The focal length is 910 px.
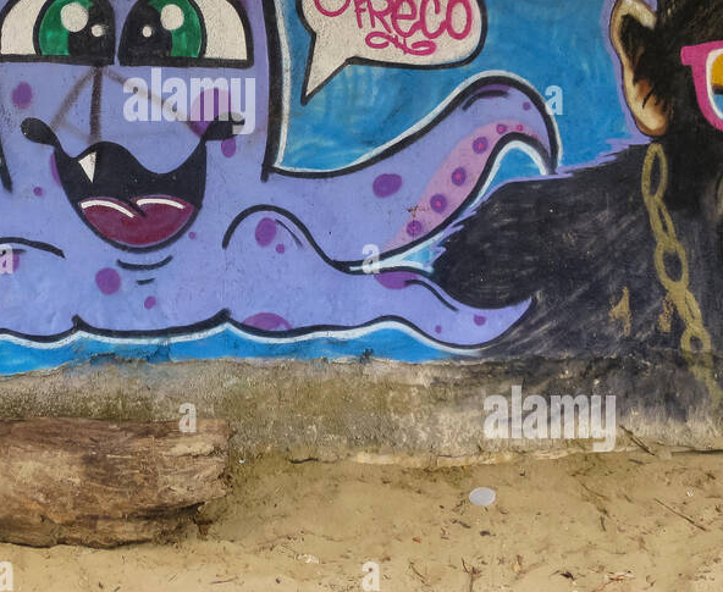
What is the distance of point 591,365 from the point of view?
5.09 m

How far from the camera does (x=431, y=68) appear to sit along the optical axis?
4.78m

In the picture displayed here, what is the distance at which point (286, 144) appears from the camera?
4.66m

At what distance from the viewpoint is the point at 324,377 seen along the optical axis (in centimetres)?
480

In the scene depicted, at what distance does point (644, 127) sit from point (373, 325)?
1.77m

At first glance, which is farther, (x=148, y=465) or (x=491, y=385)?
(x=491, y=385)

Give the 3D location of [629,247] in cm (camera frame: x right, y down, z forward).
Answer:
(136, -28, 509)

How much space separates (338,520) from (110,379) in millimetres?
1307

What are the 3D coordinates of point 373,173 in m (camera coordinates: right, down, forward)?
(0.05, -0.64, 4.78)

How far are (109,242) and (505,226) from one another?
6.78 feet

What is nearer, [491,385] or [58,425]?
[58,425]

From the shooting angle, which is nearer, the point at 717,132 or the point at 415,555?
the point at 415,555

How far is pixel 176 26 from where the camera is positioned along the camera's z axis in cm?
446

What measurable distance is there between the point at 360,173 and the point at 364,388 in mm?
1103

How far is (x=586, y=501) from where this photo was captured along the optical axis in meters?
4.77

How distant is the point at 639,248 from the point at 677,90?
0.85 meters

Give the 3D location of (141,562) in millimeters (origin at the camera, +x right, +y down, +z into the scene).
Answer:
(-946, 1119, 3938)

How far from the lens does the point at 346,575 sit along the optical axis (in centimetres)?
411

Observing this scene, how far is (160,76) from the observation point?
450 cm

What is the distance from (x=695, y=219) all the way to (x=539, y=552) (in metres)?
1.95

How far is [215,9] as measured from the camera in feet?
14.7
